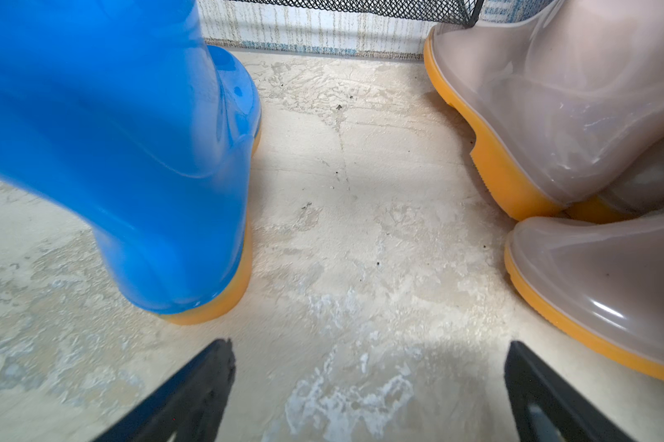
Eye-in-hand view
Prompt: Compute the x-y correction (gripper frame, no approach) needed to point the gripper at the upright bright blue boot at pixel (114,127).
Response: 7.1 centimetres to the left, 7.0 centimetres up

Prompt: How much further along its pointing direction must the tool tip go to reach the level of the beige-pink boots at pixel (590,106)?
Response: 10.3 centimetres

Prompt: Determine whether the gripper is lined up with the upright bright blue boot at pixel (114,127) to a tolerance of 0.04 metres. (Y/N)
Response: N

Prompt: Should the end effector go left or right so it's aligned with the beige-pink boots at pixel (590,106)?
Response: right

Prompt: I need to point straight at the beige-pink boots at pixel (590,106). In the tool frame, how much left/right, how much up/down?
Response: 12.7 centimetres to the right, 5.9 centimetres up

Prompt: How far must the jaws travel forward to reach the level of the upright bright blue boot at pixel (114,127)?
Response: 1.5 centimetres

